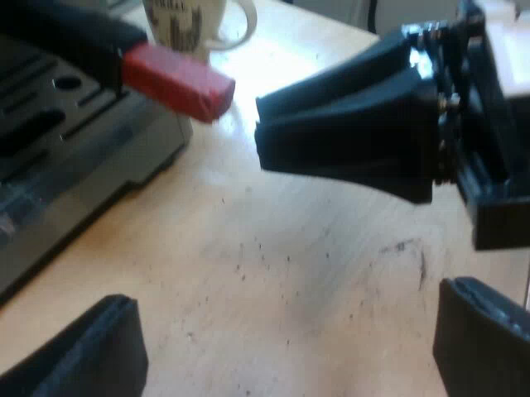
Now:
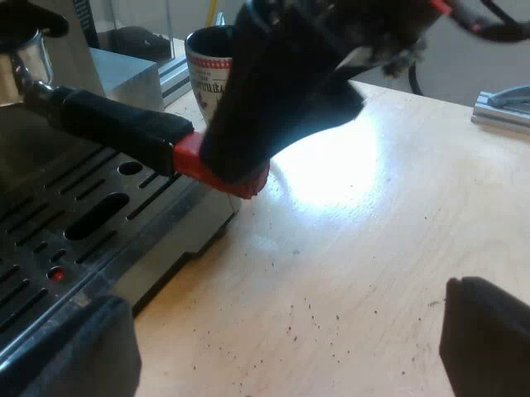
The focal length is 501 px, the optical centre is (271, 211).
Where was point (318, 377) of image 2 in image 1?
[265, 317]
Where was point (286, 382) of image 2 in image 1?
[231, 321]
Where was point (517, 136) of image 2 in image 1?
hidden
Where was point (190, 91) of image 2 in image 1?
[140, 5]
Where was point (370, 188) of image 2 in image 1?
hidden
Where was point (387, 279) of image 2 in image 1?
[340, 222]
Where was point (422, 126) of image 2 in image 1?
hidden
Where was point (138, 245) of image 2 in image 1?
[74, 168]
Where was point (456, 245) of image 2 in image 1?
hidden
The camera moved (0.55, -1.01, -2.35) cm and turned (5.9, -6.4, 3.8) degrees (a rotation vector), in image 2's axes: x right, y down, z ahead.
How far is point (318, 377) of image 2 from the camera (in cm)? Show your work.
Same point in image 1: (265, 317)
Lens distortion: small
With the camera's turn undone = (265, 317) rotated by (-5.9, 6.4, -3.8) degrees = (331, 371)
Disparity in x = 331 - 318 = 13 px
Pixels from centre = 331 - 271 = 60 px
Depth = (focal length * move right - pixels from centre * move ahead) / disparity = (501 * 0.55 - 60 * (-2.35)) / 13 = (275.55 - (-141)) / 13 = 416.55 / 13 = 32.0 cm
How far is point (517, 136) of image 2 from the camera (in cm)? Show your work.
Same point in image 1: hidden, so can't triangulate
Depth ≈ 55.1 cm
